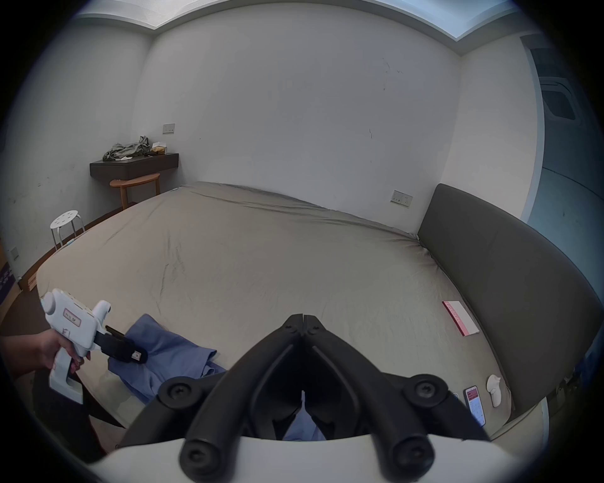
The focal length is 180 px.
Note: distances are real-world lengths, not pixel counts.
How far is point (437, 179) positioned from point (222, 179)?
5.934 feet

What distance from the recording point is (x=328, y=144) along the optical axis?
3.824 feet

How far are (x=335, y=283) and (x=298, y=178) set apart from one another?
946 mm

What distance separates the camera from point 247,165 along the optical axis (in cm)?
130.9

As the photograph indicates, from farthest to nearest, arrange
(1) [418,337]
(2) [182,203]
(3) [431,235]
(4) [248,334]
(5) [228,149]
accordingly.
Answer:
(5) [228,149], (3) [431,235], (2) [182,203], (1) [418,337], (4) [248,334]

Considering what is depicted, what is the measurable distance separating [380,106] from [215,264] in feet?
4.660

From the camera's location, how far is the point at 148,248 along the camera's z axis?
0.531 metres

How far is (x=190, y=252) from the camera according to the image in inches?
23.08

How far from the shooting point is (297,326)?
94 millimetres

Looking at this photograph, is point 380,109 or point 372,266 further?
point 380,109

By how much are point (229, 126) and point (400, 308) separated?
5.302ft

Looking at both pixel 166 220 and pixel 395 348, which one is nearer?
pixel 395 348

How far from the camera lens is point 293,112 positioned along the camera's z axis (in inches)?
42.61

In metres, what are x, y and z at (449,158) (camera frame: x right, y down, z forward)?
(1.186, -0.671, 1.005)

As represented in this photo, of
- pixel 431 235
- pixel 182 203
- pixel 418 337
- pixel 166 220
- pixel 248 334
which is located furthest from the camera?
pixel 431 235

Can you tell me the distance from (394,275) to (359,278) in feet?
0.687

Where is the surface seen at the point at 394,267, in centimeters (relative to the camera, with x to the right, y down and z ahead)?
(46.3, 12.7, 81.0)

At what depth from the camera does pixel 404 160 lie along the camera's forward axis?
1.124 metres

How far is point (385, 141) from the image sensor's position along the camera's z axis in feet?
3.557

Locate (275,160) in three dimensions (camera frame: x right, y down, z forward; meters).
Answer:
(-0.198, -0.620, 1.271)

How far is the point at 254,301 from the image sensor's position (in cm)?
47.8

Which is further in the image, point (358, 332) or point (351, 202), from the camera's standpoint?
point (351, 202)

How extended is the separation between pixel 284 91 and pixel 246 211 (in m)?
0.951
